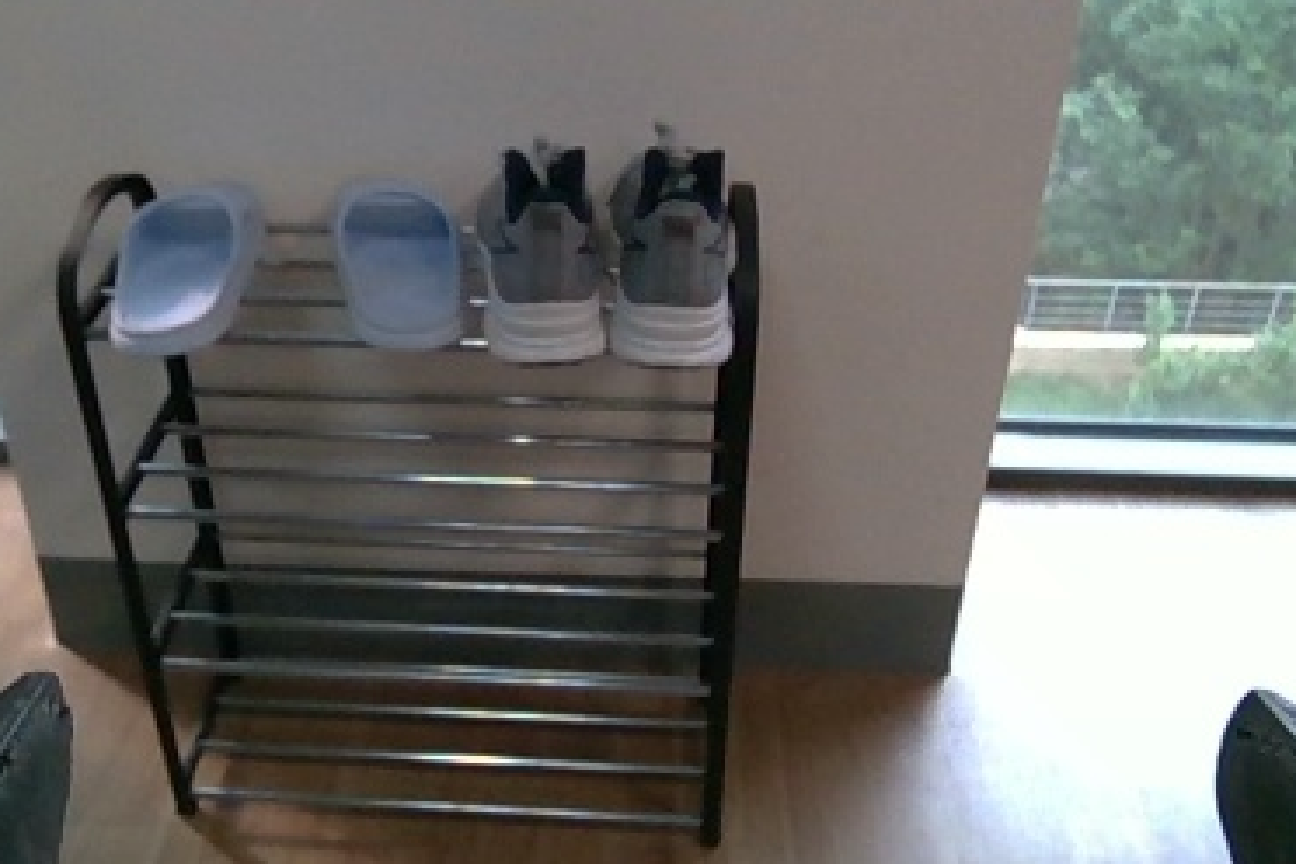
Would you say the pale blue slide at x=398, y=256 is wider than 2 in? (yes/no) Yes.
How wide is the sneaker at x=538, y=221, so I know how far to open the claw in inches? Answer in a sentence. The true width of the sneaker at x=538, y=221 is 3 in.
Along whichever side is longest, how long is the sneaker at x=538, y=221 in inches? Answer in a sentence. The actual length of the sneaker at x=538, y=221 is close to 6 in.
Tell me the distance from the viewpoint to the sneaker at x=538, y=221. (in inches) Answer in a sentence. Looking through the camera, the sneaker at x=538, y=221 is about 37 in away.
